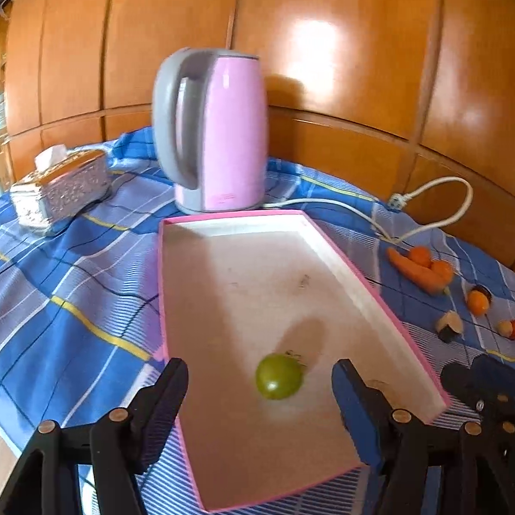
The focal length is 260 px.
Which vertical direction in the frame gets the green tomato at (279, 376) over to the pink-rimmed tray at (347, 268)?
(A) down
(B) up
B
Would you say the green tomato at (279, 376) is closer to the viewer than the silver tissue box at (60, 191), or farther from the viewer?
(A) farther
(B) closer
B
To reach the pink-rimmed tray at (347, 268), which way would the silver tissue box at (60, 191) need to slide across the image, right or left?
(A) left
(B) right
B
Which way must the green tomato at (279, 376) move to reach the silver tissue box at (60, 191), left or right?
(A) right
(B) left
B
Given that the pink-rimmed tray at (347, 268) won't move, must the pink kettle go left or right to reach it?
(A) left
(B) right
B
In the image, should the green tomato at (279, 376) move up or down to reach the pink kettle?
(A) up
(B) down
A
Is the green tomato at (279, 376) thinner than 16 millimeters in width?
(A) No
(B) Yes
A
To get to the green tomato at (279, 376), which way along the depth axis does the pink-rimmed tray at (347, 268) move, closer to the camera or farther from it?
(A) farther
(B) closer
B
